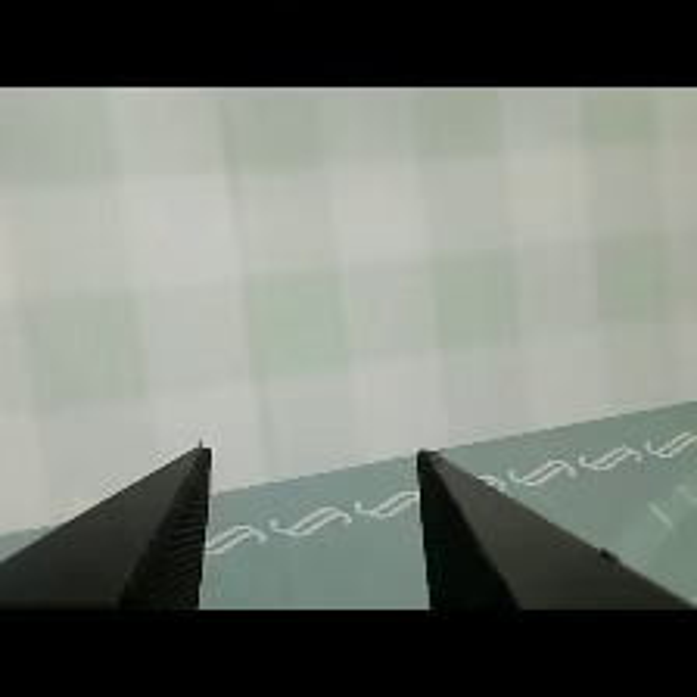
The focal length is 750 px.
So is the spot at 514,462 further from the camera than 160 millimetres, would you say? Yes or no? Yes.
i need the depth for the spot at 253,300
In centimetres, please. 28.1
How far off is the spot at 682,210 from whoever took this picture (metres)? 0.339
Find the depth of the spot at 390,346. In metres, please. 0.299
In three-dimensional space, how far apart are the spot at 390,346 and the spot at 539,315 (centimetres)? 7.0
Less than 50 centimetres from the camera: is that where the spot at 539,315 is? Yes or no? Yes.
